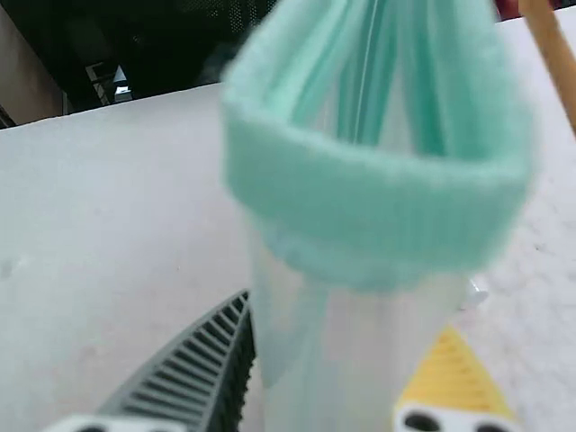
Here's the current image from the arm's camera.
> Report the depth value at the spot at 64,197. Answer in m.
0.350 m
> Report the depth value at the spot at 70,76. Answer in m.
1.404 m
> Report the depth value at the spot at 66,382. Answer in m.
0.240 m
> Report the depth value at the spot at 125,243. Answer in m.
0.310 m
